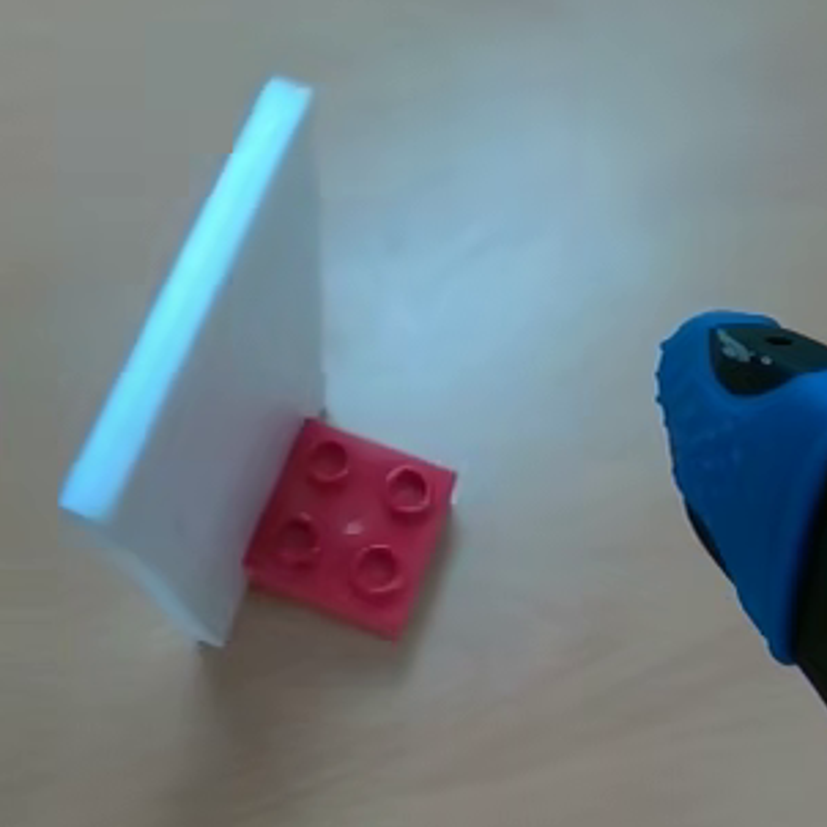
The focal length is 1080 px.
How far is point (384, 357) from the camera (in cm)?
23.6
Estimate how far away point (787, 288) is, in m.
0.244
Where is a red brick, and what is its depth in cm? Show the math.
Pixel: (357, 529)
Edges: (318, 610), (382, 443)
Span in the image = sqrt((382 - 318)^2 + (610 - 443)^2) = 179 px
Actual span ≈ 3.4 cm
Depth = focal length * actual span / span in the image = 1080 * 3.4 / 179 = 20.5 cm
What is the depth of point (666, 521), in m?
0.222
